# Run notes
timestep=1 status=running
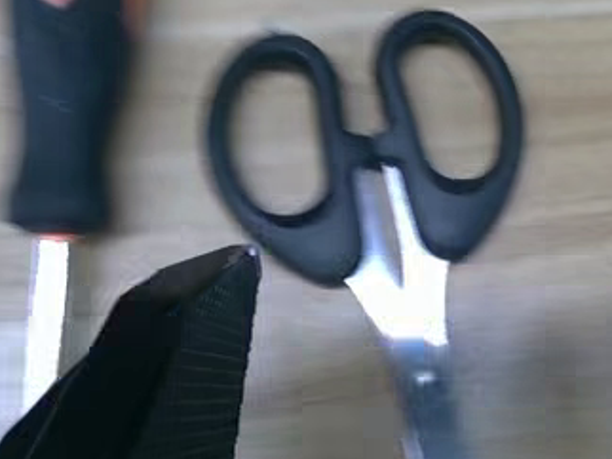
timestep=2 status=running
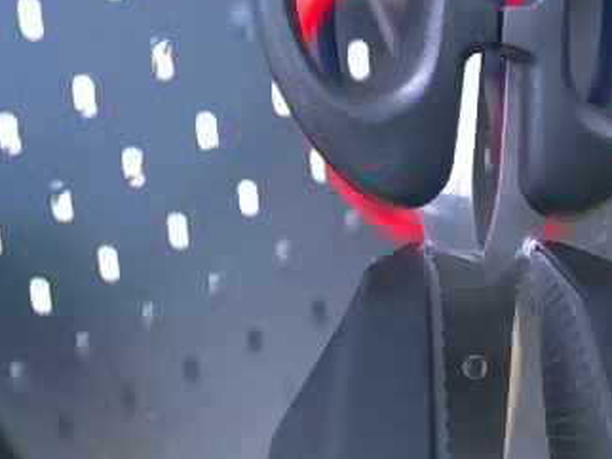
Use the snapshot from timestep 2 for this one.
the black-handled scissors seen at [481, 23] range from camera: 0.090 metres.
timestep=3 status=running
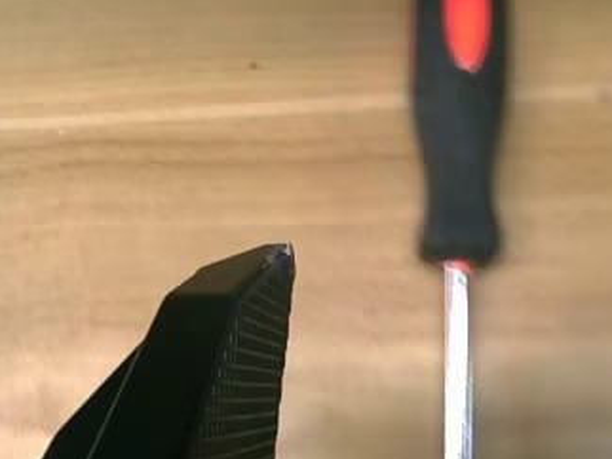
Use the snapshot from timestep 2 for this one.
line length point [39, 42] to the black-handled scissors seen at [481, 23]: 0.134 metres.
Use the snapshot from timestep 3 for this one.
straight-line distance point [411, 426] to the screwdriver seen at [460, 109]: 0.072 metres.
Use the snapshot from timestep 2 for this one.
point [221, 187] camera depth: 0.205 metres.
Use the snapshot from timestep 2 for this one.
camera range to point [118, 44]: 0.191 metres.
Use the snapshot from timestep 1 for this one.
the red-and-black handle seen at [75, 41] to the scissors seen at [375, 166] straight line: 0.066 metres.
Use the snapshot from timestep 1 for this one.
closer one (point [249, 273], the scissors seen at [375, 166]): Point [249, 273].
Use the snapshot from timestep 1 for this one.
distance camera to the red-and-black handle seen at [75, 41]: 0.159 metres.
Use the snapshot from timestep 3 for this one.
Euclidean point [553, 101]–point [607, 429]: 0.081 metres.
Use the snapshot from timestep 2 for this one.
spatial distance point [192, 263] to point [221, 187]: 0.025 metres.
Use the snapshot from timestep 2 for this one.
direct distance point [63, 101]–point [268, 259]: 0.067 metres.
